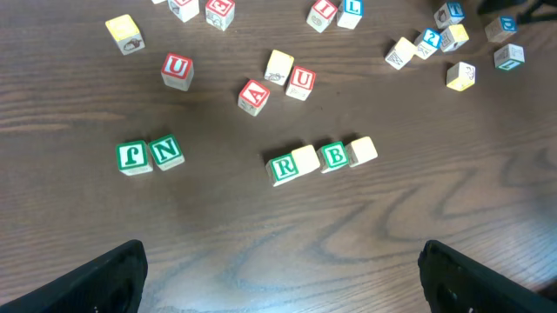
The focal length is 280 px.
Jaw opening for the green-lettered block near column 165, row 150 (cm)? about 2.9 cm
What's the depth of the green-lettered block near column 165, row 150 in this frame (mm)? about 316 mm
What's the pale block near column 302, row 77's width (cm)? about 3.1 cm
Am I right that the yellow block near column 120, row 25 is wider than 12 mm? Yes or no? yes
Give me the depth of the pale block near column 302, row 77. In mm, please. about 377 mm
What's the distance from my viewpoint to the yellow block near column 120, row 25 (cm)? about 34.2 cm
